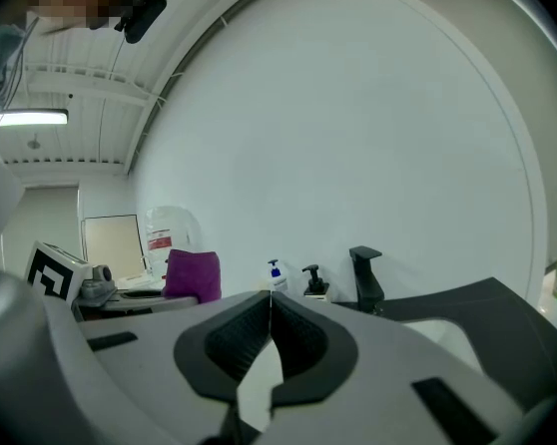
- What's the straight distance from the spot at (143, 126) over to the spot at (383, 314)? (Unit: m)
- They're about 2.793 metres apart.
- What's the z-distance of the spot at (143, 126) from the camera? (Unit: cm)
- Maybe 135.6 centimetres.
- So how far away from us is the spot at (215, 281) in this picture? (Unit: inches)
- Its depth is about 7.1 inches.
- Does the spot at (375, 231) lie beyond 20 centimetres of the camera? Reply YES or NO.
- YES.
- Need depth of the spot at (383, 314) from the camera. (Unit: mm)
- Around 333 millimetres.
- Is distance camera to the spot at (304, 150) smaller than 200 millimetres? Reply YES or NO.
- NO.
